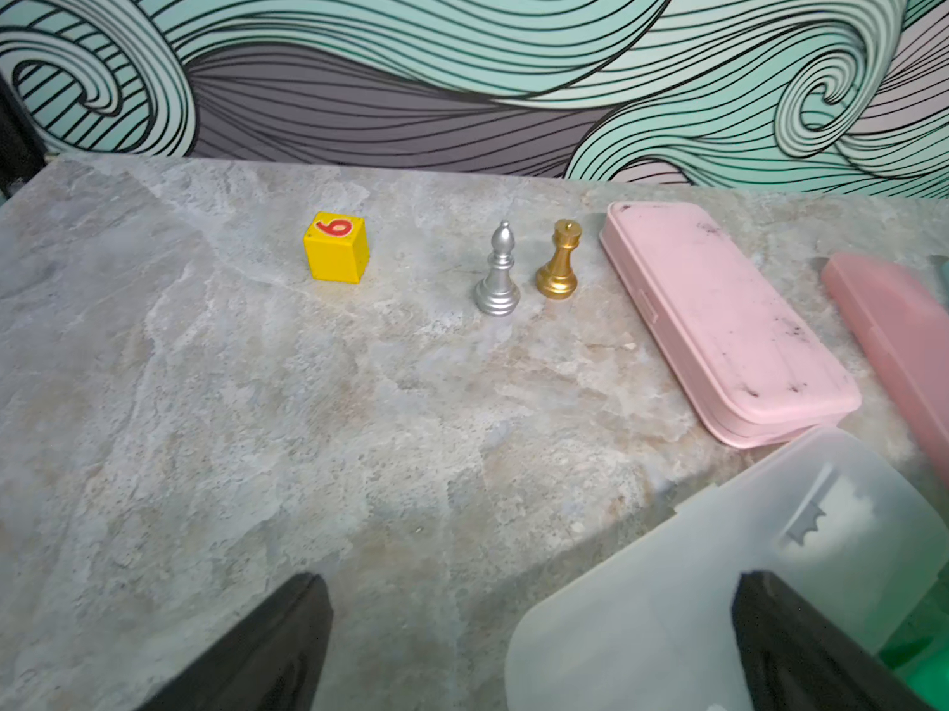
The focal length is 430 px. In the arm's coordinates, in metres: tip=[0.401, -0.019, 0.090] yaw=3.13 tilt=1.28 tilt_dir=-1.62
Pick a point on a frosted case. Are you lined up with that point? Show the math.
Frosted case: pixel (722, 577)
Going straight down, the gripper lands at: (508, 672)
Gap right in the image ≈ 0.090 m
Gap up in the image ≈ 0.033 m
Image right, in the arm's axes = (cos(yaw), sin(yaw)) = (cos(3.13), sin(3.13)) = (-1.000, 0.012)
Image up, in the arm's axes = (-sin(yaw), cos(yaw)) = (-0.012, -1.000)
Move = gap right · image right + gap up · image up = 0.090 · (-1.000, 0.012) + 0.033 · (-0.012, -1.000) = (-0.090, -0.032) m
New position = tip + move = (0.401, -0.019) + (-0.090, -0.032) = (0.311, -0.051) m
Distance to move = √((-0.090)² + (-0.032)²) = 0.096 m
Lined up (within 0.02 m)? 0.096 ≥ 0.02, so no
